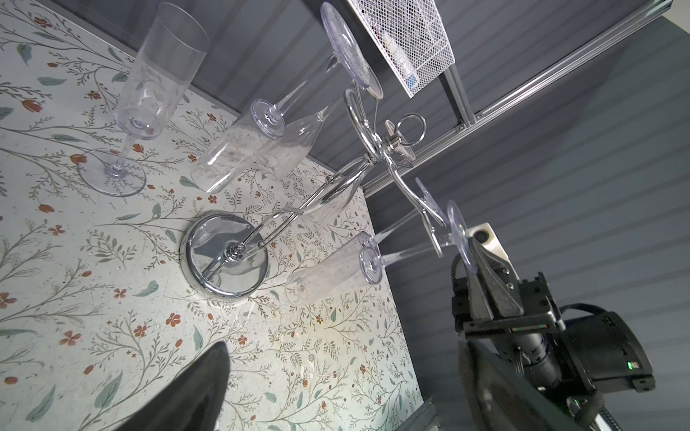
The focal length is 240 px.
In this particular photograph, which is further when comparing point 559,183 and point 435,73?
point 559,183

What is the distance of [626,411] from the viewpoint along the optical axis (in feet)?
1.716

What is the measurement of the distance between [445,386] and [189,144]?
2.972ft

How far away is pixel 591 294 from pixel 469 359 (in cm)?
76.2

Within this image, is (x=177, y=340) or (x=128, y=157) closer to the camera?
(x=177, y=340)

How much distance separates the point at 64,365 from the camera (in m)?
0.241

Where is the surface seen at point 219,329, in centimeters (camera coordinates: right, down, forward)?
(-19.1, 16.1, 36.5)

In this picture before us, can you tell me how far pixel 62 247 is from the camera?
273mm

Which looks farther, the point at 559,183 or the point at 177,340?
the point at 559,183

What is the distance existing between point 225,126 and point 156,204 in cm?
24.9

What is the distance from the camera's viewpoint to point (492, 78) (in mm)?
719

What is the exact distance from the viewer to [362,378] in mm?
555

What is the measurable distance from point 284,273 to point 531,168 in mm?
759

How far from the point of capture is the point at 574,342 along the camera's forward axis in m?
0.264

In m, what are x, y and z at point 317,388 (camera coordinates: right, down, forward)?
(-0.052, 0.303, 0.454)

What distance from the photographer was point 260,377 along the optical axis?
1.255 feet

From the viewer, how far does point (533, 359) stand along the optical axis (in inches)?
10.57

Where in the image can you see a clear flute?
[157,74]
